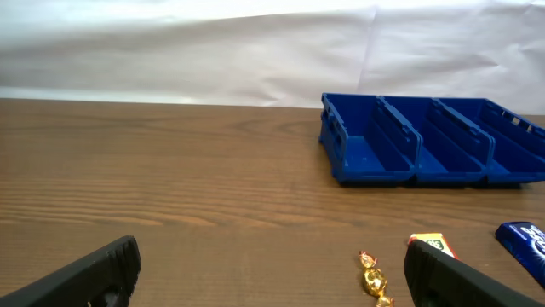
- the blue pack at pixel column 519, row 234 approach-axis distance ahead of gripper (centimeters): 17
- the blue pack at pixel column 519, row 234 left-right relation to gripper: right
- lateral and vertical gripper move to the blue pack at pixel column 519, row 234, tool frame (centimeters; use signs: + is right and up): 26, -13
